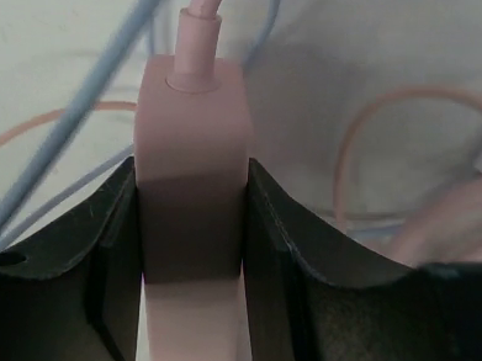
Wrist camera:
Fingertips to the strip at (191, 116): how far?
3.9 cm
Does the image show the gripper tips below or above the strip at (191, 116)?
below
